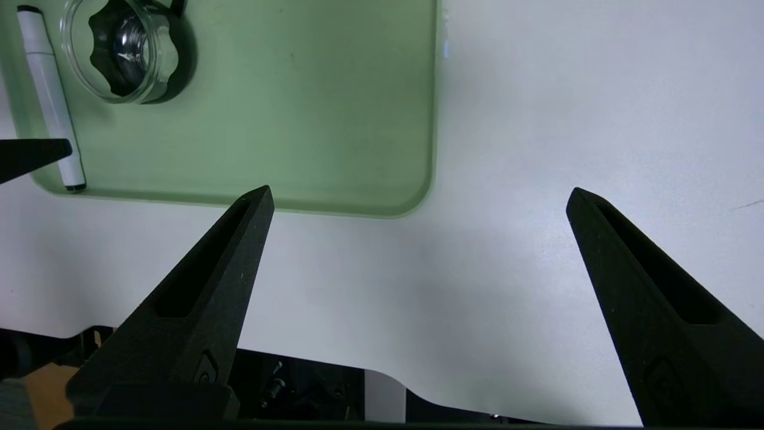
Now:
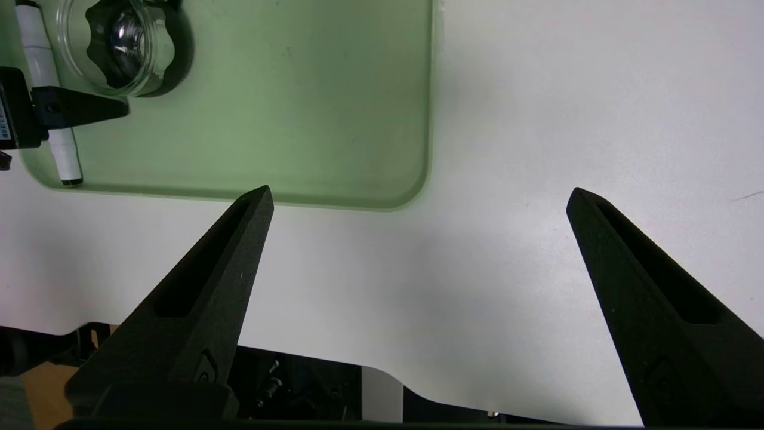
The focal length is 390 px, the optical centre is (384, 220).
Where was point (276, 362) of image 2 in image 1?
[279, 363]
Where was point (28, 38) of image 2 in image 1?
[30, 44]
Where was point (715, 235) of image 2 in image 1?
[716, 240]
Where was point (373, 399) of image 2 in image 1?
[376, 402]
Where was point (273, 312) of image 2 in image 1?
[276, 316]
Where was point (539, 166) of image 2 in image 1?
[542, 172]
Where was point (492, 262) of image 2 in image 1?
[494, 267]
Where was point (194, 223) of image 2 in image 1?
[198, 228]
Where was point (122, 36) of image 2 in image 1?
[124, 43]
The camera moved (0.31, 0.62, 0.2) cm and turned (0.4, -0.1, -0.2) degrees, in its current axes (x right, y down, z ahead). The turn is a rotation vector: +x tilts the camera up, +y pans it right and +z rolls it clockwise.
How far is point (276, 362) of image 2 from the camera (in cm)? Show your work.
Match in image 1: (279, 363)
Lens distortion: small
Corrected for the turn = (279, 363) rotated by (-0.4, 0.1, 0.2) degrees = (279, 366)
Shift in y = 366 - 362 = 4 px, too small to triangulate
Depth by eye ~ 49.8 cm
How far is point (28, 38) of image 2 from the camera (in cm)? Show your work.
Match in image 1: (30, 44)
Lens distortion: small
Corrected for the turn = (30, 44) rotated by (-0.4, 0.1, 0.2) degrees = (33, 46)
Shift in y = 46 - 38 = 8 px, too small to triangulate
Depth by eye ~ 32.3 cm
